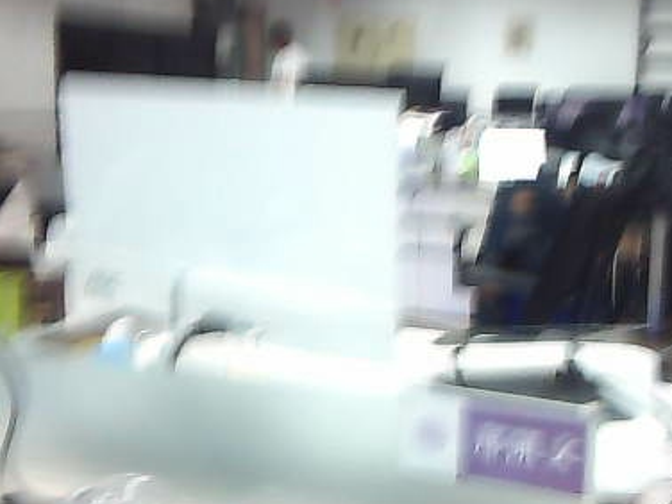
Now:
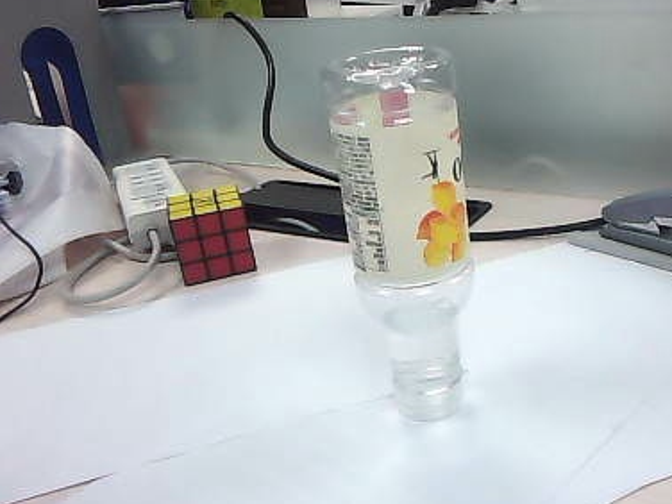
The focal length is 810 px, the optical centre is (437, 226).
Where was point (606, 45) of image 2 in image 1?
[326, 404]
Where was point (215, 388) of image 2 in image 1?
out of view
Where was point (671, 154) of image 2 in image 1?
[375, 497]
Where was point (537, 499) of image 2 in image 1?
out of view
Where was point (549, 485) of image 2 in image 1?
out of view
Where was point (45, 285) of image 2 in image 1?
out of view
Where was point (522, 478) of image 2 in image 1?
out of view
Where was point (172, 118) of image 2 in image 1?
out of view
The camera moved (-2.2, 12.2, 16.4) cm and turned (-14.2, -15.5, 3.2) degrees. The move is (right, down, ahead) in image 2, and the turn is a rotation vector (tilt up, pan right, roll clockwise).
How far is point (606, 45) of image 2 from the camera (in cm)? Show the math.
Same point in image 1: (326, 404)
Lens distortion: small
With the camera's turn undone = (326, 404) rotated by (14.2, 15.5, -3.2) degrees = (552, 199)
Parallax in y = 199 - 45 = 154 px
Pixels from centre = 199 - 226 = -27 px
Depth = (focal length * move down - pixels from centre * move ahead) / parallax = (810 * 12.2 - (-27) * 16.4) / 154 = (9882 - (-442.8)) / 154 = 10324.8 / 154 = 67.0 cm
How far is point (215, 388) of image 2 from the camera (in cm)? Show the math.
Same point in image 1: out of view, so can't triangulate
Depth ~ 50.9 cm
